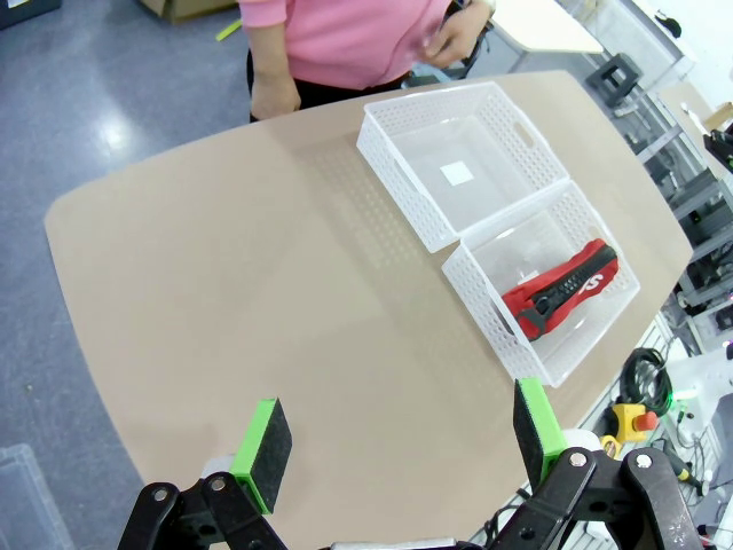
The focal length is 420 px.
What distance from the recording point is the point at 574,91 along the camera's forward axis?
906 mm

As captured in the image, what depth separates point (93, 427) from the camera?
3.391 ft

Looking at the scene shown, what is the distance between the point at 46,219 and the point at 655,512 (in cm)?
56.9

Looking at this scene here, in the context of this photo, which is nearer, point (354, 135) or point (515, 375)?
point (515, 375)

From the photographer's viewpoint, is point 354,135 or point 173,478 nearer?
point 173,478

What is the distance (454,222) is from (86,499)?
1.29 m

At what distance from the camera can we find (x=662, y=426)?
0.75 metres

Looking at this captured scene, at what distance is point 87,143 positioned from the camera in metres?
1.38

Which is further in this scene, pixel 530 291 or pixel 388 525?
pixel 530 291

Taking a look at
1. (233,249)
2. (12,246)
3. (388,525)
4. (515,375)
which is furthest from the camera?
(12,246)

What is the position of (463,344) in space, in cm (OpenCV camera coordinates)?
(12.0, 8.0, 51.5)

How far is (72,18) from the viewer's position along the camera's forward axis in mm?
1590

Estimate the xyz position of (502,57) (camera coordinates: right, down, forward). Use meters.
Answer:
(0.754, -1.263, 2.030)

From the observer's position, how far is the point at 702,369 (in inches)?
27.90

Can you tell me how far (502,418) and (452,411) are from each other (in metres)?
0.07

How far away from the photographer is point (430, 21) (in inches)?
25.27

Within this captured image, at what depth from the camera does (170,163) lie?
1.546 ft

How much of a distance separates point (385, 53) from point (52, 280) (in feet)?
4.24

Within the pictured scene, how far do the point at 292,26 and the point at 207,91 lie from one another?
1317mm

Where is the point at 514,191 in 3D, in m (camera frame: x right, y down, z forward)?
(0.243, -0.149, 0.653)

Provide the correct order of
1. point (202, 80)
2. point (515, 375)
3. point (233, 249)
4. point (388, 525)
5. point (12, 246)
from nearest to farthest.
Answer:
point (388, 525) < point (233, 249) < point (515, 375) < point (12, 246) < point (202, 80)

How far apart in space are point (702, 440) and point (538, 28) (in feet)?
4.18

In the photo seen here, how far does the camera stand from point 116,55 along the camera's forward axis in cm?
158.3
